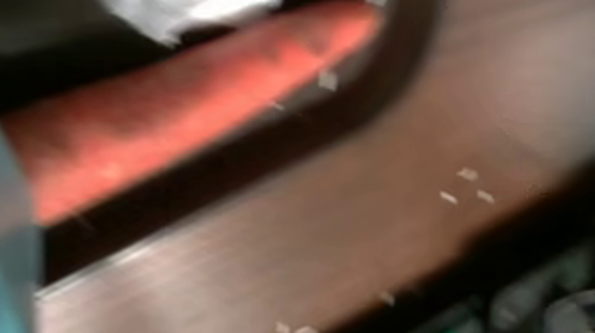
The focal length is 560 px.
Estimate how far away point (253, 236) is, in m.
0.208
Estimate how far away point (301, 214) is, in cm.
21.5
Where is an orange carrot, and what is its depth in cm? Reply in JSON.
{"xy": [106, 134], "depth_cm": 14.2}
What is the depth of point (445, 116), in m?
0.233
